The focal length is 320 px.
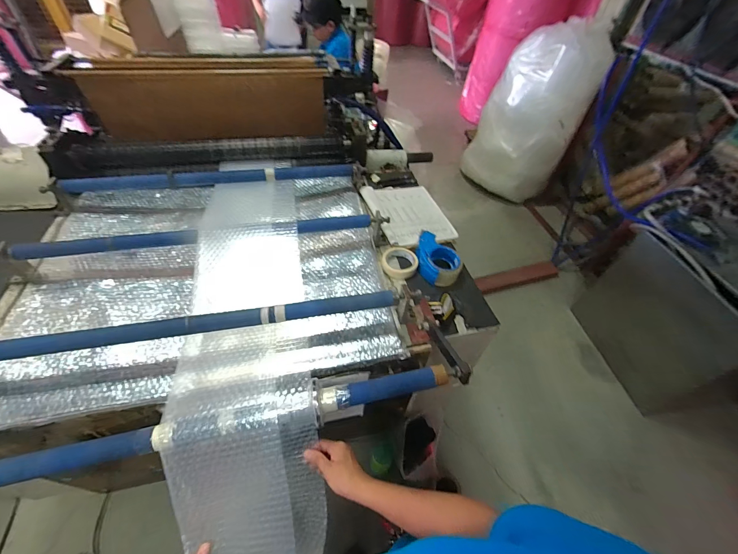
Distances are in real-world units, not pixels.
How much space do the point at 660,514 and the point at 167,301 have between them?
1.777 meters

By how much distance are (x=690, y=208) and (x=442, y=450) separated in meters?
1.533

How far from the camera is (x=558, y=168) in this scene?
2.117m

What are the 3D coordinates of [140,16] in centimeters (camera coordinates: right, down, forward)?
(-112.6, -128.2, 155.9)

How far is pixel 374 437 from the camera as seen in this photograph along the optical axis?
3.575ft

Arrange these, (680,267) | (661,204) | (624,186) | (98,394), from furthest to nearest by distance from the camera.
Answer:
(624,186), (661,204), (680,267), (98,394)

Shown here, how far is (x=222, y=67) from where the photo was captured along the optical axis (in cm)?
101.5

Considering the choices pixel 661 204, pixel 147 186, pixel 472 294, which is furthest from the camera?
pixel 661 204

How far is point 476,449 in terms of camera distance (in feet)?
4.271

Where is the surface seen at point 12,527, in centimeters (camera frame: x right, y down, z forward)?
(-116.1, 81.7, 103.1)

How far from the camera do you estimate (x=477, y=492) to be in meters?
1.246

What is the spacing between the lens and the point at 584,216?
87.99 inches

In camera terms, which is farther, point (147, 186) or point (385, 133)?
point (385, 133)

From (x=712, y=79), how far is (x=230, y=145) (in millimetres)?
2119

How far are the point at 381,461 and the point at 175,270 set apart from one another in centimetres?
87.7

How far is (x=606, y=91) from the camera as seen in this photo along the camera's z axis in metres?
1.577

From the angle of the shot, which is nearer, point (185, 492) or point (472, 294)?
point (185, 492)

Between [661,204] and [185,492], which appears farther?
[661,204]

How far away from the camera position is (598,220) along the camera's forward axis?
201.9cm

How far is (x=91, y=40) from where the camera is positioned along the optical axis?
1573 millimetres

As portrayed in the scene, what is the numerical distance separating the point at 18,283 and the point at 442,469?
129.2cm

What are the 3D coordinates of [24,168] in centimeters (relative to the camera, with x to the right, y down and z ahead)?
(-100.3, -31.5, 92.1)

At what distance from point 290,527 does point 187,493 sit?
0.543 ft
